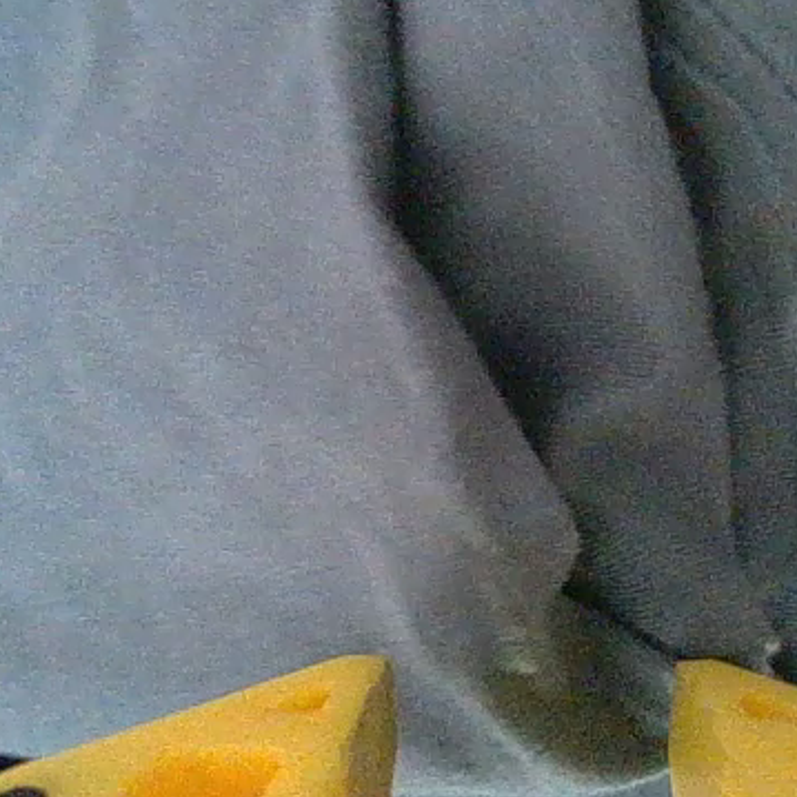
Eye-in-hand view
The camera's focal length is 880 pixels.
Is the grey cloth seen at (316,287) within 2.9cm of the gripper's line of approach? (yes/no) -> no
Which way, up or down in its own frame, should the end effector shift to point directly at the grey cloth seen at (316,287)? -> up
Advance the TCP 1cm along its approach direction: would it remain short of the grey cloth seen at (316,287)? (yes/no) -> yes
